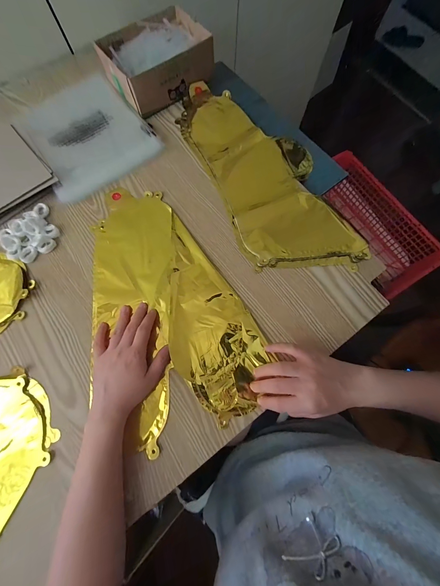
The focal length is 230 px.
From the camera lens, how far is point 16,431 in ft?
1.028

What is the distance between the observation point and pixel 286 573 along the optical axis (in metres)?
0.183

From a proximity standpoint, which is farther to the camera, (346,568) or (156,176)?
(156,176)

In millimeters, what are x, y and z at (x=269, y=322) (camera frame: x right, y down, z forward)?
(75, 45, 357)

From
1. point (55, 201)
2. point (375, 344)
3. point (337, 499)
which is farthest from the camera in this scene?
point (375, 344)

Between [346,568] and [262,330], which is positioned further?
[262,330]

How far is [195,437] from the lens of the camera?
31.5 centimetres

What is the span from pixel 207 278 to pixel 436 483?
32.1 cm

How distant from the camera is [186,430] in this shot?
0.317 metres

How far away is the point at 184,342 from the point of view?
1.125ft

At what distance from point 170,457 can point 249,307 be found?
0.756 feet

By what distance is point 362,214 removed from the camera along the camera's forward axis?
0.841 m

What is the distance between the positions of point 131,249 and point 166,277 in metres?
0.081

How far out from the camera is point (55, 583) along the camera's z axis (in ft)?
0.768

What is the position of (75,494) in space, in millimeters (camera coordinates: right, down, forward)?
(-164, 228, 265)

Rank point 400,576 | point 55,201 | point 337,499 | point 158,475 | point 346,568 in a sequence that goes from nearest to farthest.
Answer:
point 400,576 → point 346,568 → point 337,499 → point 158,475 → point 55,201

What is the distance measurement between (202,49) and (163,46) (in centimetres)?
8.3

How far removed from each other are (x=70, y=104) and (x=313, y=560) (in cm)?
76.3

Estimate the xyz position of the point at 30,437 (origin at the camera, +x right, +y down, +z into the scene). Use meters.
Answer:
(-0.252, 0.193, 0.311)

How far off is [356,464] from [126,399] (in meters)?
0.261

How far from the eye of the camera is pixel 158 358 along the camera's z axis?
322 mm

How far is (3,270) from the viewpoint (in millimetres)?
372
